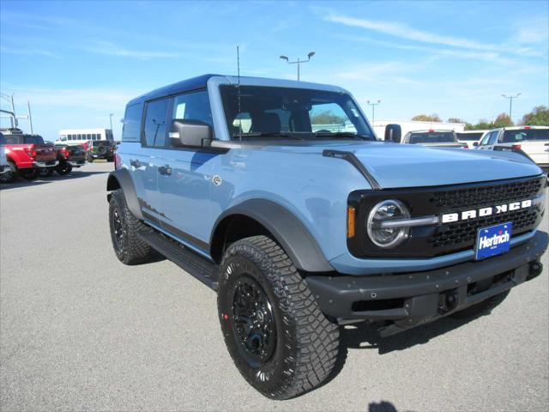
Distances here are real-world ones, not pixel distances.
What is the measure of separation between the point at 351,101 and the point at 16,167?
1697cm

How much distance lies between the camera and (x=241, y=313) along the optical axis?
8.59 feet

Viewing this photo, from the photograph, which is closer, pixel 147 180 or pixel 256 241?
pixel 256 241

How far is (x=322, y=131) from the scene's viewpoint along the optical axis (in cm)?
354

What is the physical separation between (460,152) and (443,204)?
0.83 meters

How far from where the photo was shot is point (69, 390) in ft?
8.41

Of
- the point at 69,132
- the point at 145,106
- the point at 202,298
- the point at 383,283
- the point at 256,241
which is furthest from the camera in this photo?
the point at 69,132

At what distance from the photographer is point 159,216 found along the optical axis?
4156mm

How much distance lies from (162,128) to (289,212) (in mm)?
2422

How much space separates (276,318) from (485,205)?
1318mm

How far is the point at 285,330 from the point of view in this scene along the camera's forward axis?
2.22m

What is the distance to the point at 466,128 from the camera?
73750mm

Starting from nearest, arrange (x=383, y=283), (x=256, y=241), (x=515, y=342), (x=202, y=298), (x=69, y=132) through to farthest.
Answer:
1. (x=383, y=283)
2. (x=256, y=241)
3. (x=515, y=342)
4. (x=202, y=298)
5. (x=69, y=132)

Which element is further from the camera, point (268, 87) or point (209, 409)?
point (268, 87)

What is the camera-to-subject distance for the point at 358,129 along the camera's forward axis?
3.86 metres

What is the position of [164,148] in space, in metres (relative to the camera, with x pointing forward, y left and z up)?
(3.99, 1.05, 0.54)

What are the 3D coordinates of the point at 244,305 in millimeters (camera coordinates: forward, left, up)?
(2604, 190, -617)

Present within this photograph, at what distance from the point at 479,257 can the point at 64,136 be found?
5311 centimetres

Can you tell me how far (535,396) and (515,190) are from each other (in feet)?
3.95

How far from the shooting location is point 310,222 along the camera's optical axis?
7.11 feet

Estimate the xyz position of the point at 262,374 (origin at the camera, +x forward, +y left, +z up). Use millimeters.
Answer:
(2443, 68, -985)

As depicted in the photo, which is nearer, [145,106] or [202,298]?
[202,298]

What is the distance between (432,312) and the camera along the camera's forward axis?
82.7 inches
